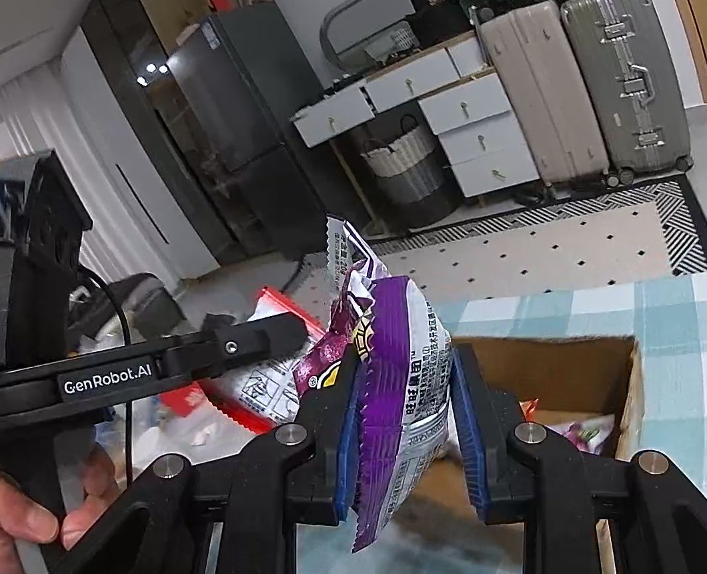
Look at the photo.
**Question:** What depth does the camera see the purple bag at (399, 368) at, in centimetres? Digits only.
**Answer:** 10.1

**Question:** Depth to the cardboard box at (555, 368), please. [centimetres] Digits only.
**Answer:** 29.6

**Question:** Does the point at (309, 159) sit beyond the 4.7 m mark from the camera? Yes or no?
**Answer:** no

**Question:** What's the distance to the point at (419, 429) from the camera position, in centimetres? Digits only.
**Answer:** 10.6

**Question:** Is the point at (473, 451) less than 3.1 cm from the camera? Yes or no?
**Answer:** no

